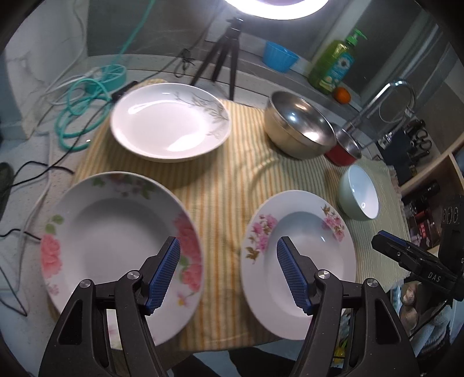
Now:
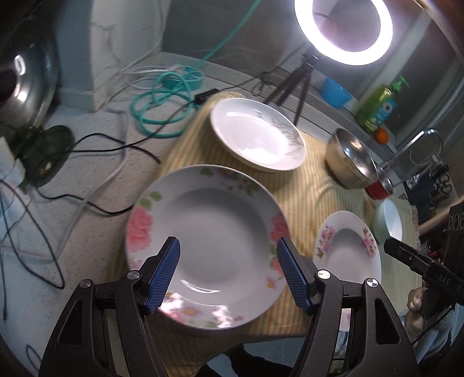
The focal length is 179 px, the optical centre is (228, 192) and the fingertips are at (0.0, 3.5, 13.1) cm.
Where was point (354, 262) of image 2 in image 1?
[315, 249]
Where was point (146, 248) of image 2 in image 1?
[58, 273]
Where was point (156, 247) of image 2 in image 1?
[67, 269]
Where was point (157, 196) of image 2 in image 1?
[59, 219]
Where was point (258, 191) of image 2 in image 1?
[154, 192]
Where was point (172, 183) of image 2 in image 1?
[70, 202]
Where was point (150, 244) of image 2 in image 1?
[61, 268]
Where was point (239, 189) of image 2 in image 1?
[134, 193]
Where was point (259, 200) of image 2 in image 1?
[157, 202]
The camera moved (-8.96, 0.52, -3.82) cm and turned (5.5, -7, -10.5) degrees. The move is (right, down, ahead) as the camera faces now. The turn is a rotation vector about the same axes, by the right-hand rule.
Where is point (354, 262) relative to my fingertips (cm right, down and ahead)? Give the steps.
In image 1: (315, 249)
Lens distortion: too large to triangulate
Depth ≈ 24.0 cm
Right of the camera ≈ 22.2 cm
Down from the camera ≈ 12.3 cm
Offset = (right, down, depth) - fingertips = (22.2, 12.3, 24.0) - (0.0, 3.5, 13.1) = (22.2, 8.8, 10.9) cm
Would the fingertips close on that exact spot? no
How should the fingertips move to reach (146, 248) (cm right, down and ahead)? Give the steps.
In image 1: (58, 273)
Lens distortion: too large to triangulate
Depth ≈ 15.3 cm
Right of the camera ≈ -8.0 cm
Down from the camera ≈ 5.4 cm
Offset = (right, down, depth) - fingertips = (-8.0, 5.4, 15.3) - (0.0, 3.5, 13.1) = (-8.0, 1.9, 2.2) cm
Would the fingertips close on that exact spot? no
